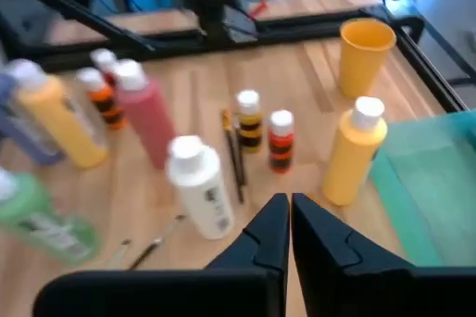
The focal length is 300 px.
Query: In the picture, if the small pink bottle at <137, 95> slid a little to the right, would the sideways gap between the small pink bottle at <137, 95> and the teal bottle at <14, 200> widen?
Result: yes
Query: Which side of the translucent green rectangular plastic tray at <458, 173> would you tap to send it toward the middle of the picture, left or right?
Result: right
Query: If the photo were rotated 180 degrees, which side of the teal bottle at <14, 200> would the small pink bottle at <137, 95> be on, right or left?
Result: left
